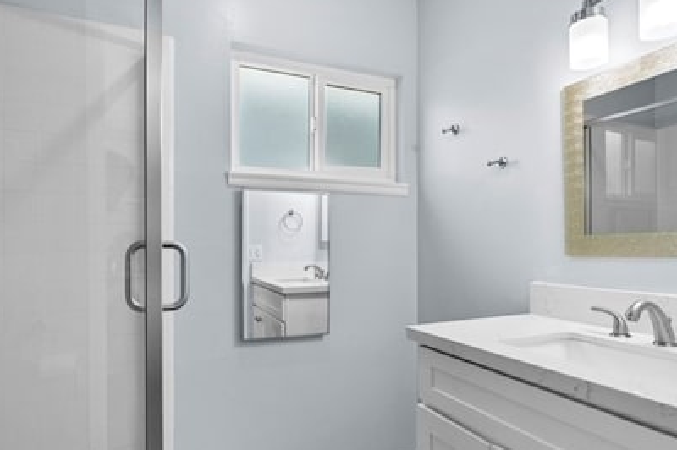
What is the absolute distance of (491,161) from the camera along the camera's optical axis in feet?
6.07

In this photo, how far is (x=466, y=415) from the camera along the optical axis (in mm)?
1123

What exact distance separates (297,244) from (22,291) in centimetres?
103

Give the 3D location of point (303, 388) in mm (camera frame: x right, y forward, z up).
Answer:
(-159, 1981, -741)

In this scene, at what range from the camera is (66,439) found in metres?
1.24

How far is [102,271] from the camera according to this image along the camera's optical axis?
1.26 metres

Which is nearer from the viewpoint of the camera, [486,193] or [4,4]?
[4,4]

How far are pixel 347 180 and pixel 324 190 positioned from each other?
0.12 m

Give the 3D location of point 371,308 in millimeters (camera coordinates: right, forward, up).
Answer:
(157, 2155, -412)

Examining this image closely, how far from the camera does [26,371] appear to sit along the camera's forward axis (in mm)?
1193

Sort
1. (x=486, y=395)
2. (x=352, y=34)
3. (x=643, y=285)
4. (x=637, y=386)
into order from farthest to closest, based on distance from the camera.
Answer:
(x=352, y=34), (x=643, y=285), (x=486, y=395), (x=637, y=386)

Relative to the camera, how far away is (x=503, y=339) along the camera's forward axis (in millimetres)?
1198

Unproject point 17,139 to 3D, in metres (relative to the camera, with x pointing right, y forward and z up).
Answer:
(-0.86, 1.19, 0.22)

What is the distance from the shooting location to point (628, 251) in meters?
1.34

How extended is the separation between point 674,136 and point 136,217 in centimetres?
148

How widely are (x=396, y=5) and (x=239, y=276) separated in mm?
1548

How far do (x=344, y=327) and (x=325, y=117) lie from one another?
101 centimetres

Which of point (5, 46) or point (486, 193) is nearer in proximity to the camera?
point (5, 46)

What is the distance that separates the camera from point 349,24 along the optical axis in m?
2.17

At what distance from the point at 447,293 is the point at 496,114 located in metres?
0.80

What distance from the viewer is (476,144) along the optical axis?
194 centimetres

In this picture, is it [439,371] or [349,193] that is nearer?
[439,371]

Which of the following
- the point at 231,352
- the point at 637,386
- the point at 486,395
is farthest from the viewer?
the point at 231,352
